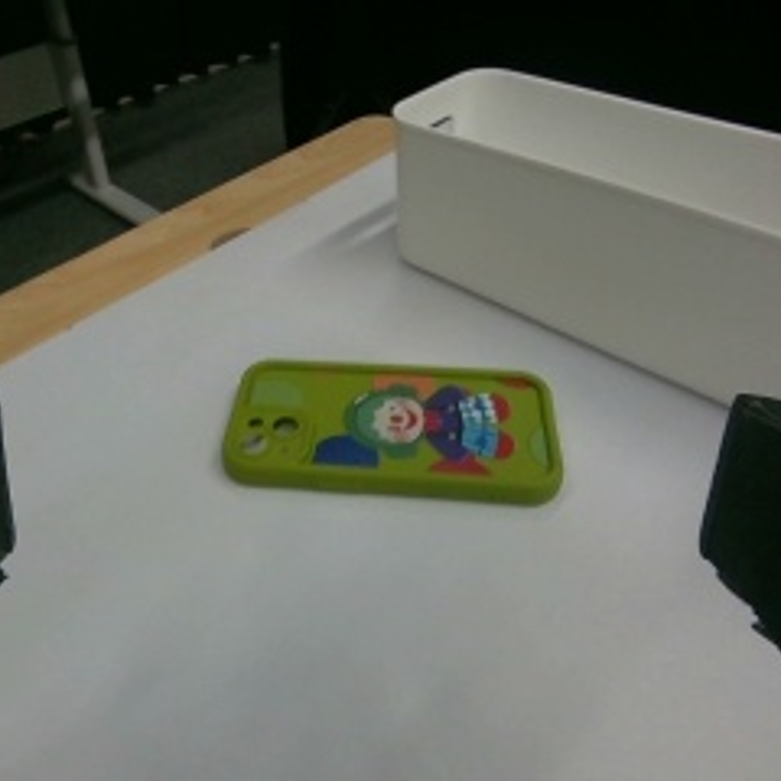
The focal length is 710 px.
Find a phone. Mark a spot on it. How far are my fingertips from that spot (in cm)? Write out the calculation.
Where the fingertips would meet: pixel (349, 438), depth ≈ 11.4 cm
Phone: pixel (340, 427), depth ≈ 33.0 cm
Forward = object depth - fingertip depth = 33.0 - 11.4 = 21.6 cm
Right of the fingertips ≈ 1.4 cm
Down from the fingertips ≈ 0.9 cm
Distance = √(forward² + right² + down²) = √(21.6² + 1.4² + 0.9²) = 21.7 cm
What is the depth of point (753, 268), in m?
0.289
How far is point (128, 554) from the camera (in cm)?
29.7
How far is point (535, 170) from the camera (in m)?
0.338
